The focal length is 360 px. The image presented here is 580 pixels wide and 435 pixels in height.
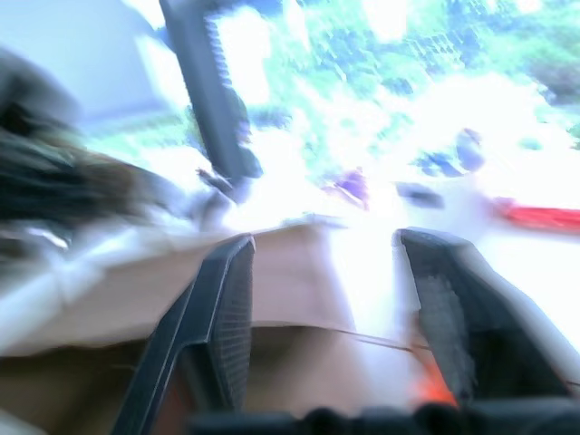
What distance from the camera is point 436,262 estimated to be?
80 mm

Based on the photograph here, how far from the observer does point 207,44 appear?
0.79 metres

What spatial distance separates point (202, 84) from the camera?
2.615 ft

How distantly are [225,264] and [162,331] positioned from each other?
1.9cm

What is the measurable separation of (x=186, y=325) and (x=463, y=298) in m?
0.05

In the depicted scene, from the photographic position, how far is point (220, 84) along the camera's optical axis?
2.657 feet

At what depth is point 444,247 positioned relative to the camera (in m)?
0.08

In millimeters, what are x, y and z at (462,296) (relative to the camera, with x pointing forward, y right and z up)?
(70, 35, -16)

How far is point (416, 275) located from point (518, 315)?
0.03 m

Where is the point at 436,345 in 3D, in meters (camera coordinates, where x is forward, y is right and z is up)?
(0.079, 0.033, -0.029)

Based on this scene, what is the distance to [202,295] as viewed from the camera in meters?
0.07

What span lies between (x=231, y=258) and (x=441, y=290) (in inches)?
1.84

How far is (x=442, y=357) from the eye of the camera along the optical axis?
0.08m

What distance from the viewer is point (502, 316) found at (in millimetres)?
64

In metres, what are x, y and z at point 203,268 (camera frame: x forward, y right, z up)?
(0.080, -0.018, -0.011)

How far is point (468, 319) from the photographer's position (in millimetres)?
69
